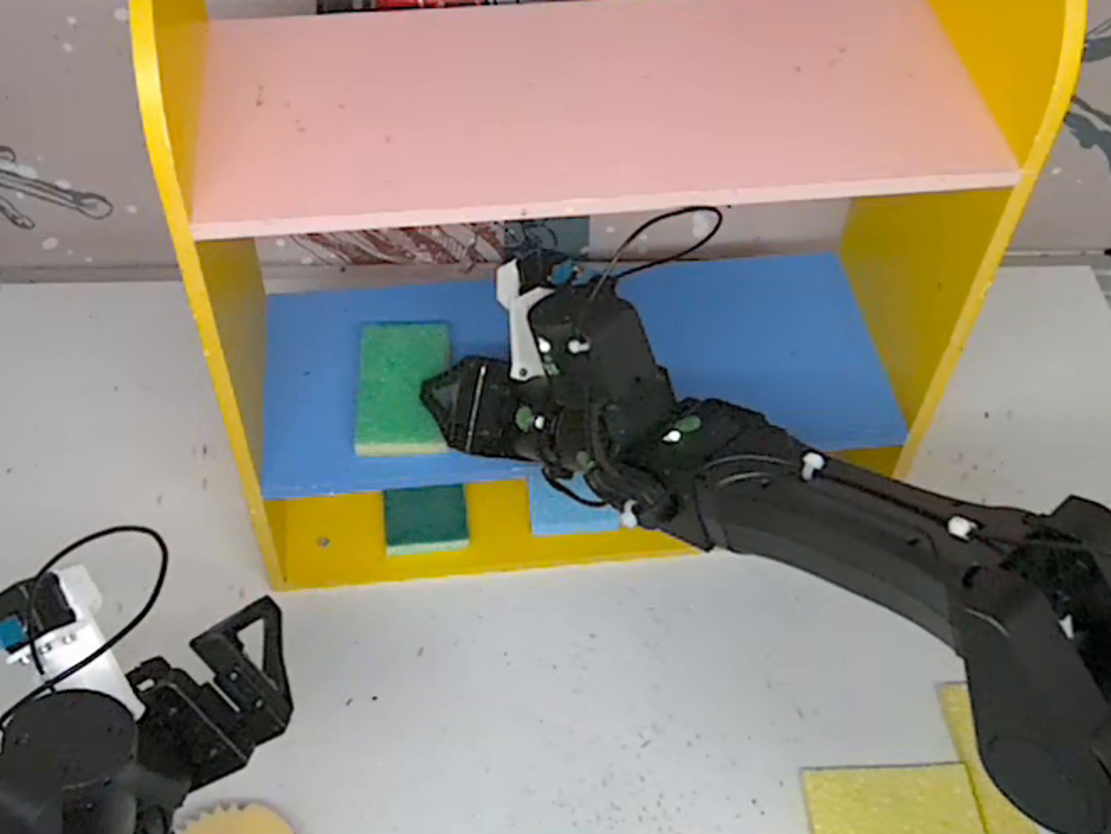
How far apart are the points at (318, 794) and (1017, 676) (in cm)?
54.1
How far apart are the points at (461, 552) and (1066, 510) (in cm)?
54.3
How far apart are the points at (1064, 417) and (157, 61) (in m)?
0.870
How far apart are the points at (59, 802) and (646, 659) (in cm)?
54.4
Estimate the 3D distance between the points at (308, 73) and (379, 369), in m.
0.251
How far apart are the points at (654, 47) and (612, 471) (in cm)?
28.3
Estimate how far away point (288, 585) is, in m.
0.996
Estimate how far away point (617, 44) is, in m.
0.802
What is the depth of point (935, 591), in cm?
55.9
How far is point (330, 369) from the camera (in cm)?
96.3
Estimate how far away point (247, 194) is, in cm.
70.8
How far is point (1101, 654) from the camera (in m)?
0.559
